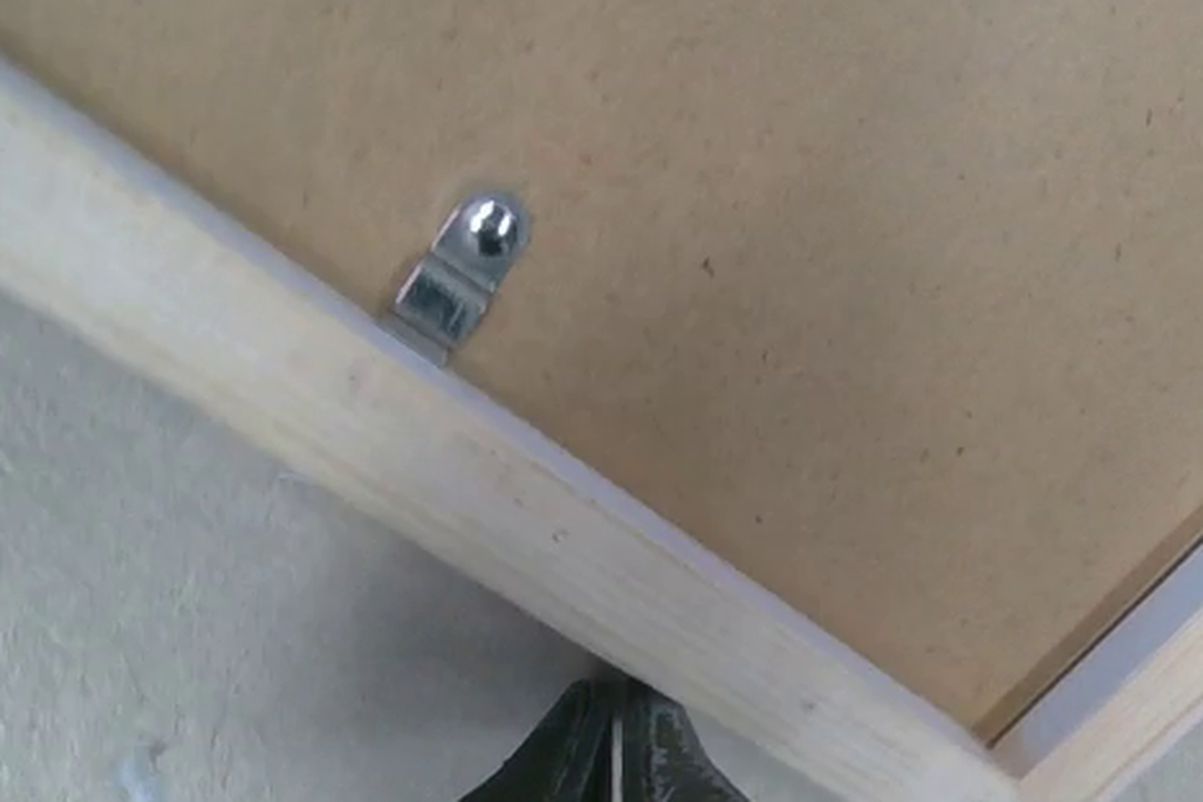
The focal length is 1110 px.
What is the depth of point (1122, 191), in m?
0.13
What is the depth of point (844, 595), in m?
0.15
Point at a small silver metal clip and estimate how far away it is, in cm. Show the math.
Pixel: (440, 304)
Edges: (414, 345), (508, 195)
Size in the image = √((508 − 414)² + (345 − 195)²) = 177 px
Actual size ≈ 1.9 cm
Distance = focal length × actual size ÷ size in the image = 1110 × 1.9 ÷ 177 = 11.9 cm
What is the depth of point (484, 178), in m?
0.12
